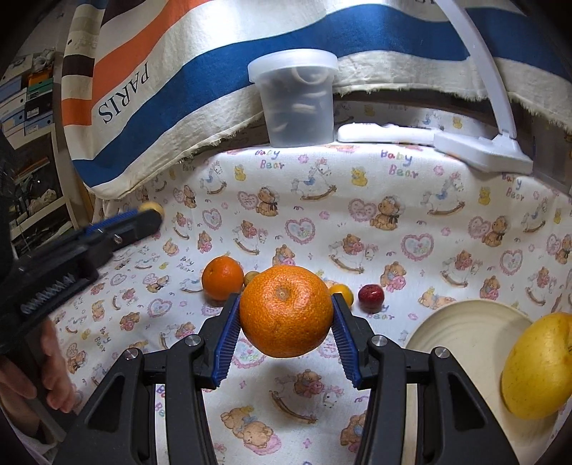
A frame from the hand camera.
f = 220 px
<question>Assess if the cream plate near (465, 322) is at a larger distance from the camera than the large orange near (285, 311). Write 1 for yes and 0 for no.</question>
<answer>1</answer>
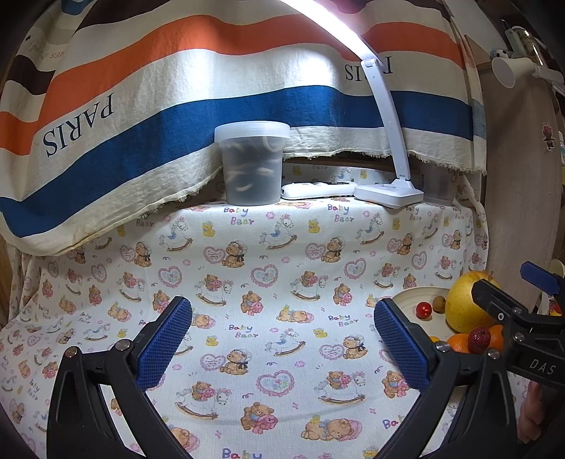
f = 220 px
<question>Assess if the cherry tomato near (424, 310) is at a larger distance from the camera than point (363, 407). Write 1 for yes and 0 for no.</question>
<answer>1</answer>
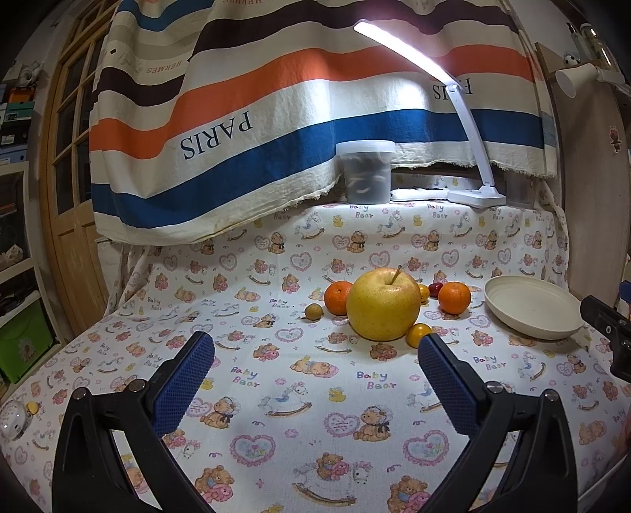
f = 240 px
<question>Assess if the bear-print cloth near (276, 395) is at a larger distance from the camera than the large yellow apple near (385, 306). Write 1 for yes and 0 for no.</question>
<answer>0</answer>
